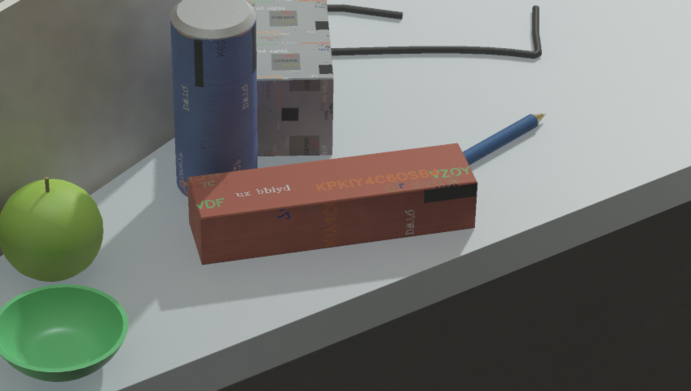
Query: Estimate the distance from the camera to the spot at pixel [301, 69]. [m]
Result: 1.41
Query: I'm trying to tell which is farther from the camera, the spot at pixel [561, 1] or the spot at pixel [223, 128].
Result: spot at pixel [561, 1]
Query: I'd like to know the distance between the box at [293, 78] and the bowl at [61, 331]. [m]
Result: 0.24
